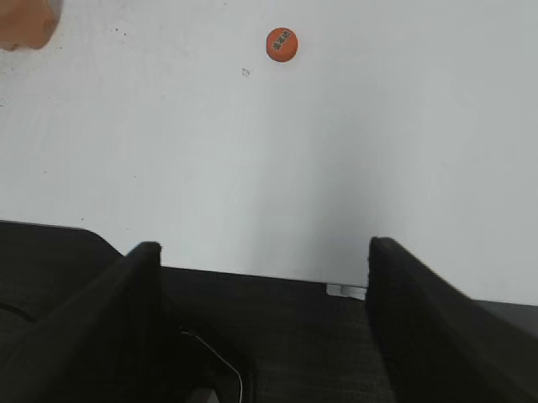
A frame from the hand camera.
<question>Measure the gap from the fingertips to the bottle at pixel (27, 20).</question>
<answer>14.2 in</answer>
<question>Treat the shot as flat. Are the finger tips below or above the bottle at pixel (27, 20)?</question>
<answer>below</answer>
